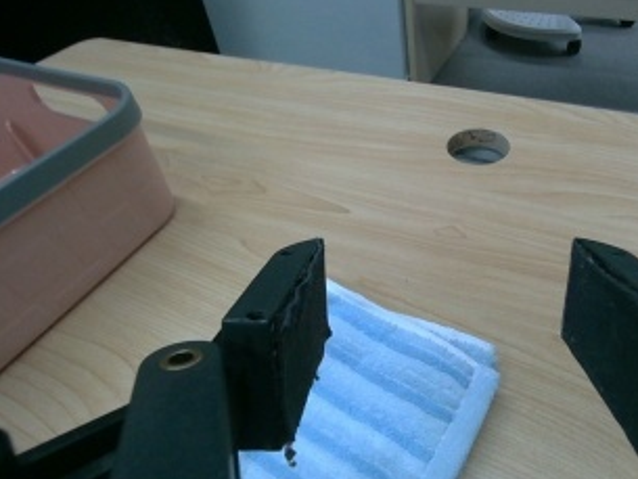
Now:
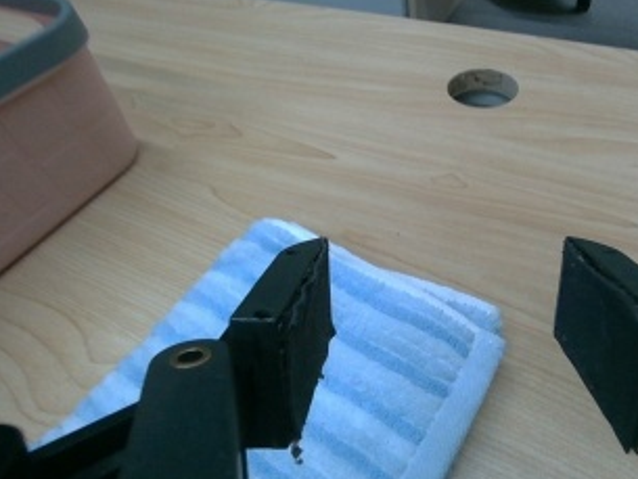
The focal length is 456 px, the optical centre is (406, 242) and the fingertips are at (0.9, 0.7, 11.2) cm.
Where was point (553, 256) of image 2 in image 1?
[541, 298]
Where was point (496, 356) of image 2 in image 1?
[492, 387]
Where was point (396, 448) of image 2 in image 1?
[410, 466]
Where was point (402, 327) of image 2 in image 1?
[413, 363]
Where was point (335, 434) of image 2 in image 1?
[359, 454]
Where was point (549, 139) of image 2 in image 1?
[537, 192]
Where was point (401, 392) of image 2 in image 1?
[413, 419]
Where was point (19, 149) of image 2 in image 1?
[84, 212]
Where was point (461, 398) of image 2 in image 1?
[463, 423]
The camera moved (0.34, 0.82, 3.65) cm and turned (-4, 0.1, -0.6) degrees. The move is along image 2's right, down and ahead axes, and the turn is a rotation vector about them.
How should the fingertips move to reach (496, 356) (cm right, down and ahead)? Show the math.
Match in image 1: (492, 387)
Lens distortion: small
Without the rotation = (492, 387) rotated by (4, -0.1, 0.6) degrees = (488, 353)
Parallax in x = 488 - 496 = -8 px, too small to triangulate
Estimated depth ≈ 17.3 cm
Right of the camera = (x - centre x) * depth / focal length = (496 - 406) * 17.3 / 456 = 3.4 cm
Down from the camera = (y - centre y) * depth / focal length = (356 - 242) * 17.3 / 456 = 4.3 cm
Offset = (right, down, depth) - fingertips = (3.4, 4.3, 17.3) - (0.9, 0.7, 11.2) = (2.5, 3.6, 6.1) cm
Would the fingertips close on that exact spot? no
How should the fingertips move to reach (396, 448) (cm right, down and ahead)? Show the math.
Match in image 1: (410, 466)
Lens distortion: small
Without the rotation = (410, 466) rotated by (4, -0.1, 0.6) degrees = (407, 428)
Parallax in y = 428 - 448 = -20 px
Pixels from centre = 428 - 242 = 186 px
Depth = (focal length * move down - pixels from centre * move ahead) / parallax = (456 * 0.82 - 186 * 3.65) / (-20) = (373.92 - 678.9) / (-20) = -304.98 / (-20) = 15.2 cm
Right of the camera = (x - centre x) * depth / focal length = (396 - 406) * 15.2 / 456 = -0.3 cm
Down from the camera = (y - centre y) * depth / focal length = (448 - 242) * 15.2 / 456 = 6.9 cm
Offset = (right, down, depth) - fingertips = (-0.3, 6.9, 15.2) - (0.9, 0.7, 11.2) = (-1.2, 6.2, 4.0) cm
Would the fingertips close on that exact spot? no
